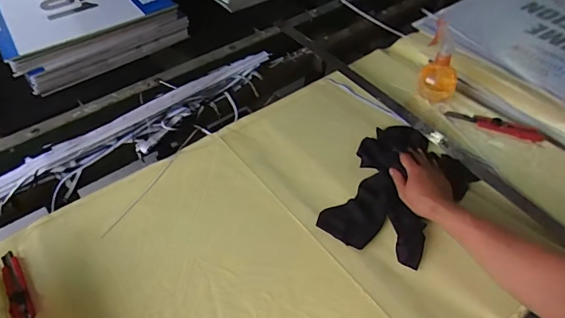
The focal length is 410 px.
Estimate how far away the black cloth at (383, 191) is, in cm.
74.2
